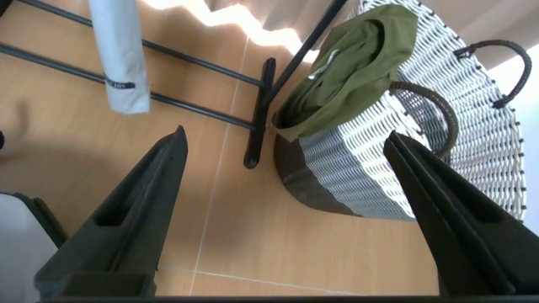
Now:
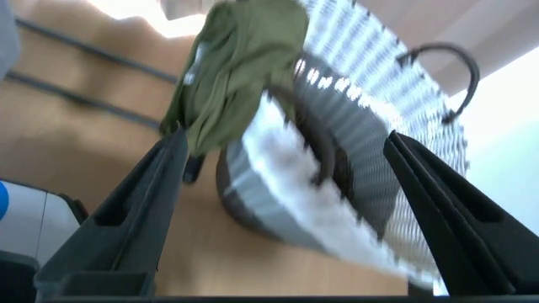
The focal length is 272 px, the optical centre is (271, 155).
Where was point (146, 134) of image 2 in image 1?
[207, 124]
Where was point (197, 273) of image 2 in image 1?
[268, 249]
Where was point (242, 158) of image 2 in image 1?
[329, 145]
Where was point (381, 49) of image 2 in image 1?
[439, 44]
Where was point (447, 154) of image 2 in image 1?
[500, 133]
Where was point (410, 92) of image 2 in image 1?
[464, 80]
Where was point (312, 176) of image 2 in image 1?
hidden
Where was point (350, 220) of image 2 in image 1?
hidden
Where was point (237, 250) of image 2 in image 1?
[299, 226]
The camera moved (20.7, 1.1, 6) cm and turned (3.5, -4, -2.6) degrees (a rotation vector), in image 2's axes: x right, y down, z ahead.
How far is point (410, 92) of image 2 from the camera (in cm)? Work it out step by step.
In image 1: (464, 80)
Lens distortion: small
With the camera's turn undone = (464, 80) rotated by (-3.5, 4, 2.6) degrees = (494, 104)
Parallax in x = 494 - 410 = 84 px
Pixels from centre = 494 - 271 = 223 px
Depth = (focal length · move right - pixels from centre · move ahead) / parallax = (272 · 20.7 - 223 · 6) / 84 = (5630.4 - 1338) / 84 = 4292.4 / 84 = 51.1 cm
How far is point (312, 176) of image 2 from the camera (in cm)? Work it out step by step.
In image 1: hidden, so can't triangulate
Estimated depth ≈ 32.0 cm
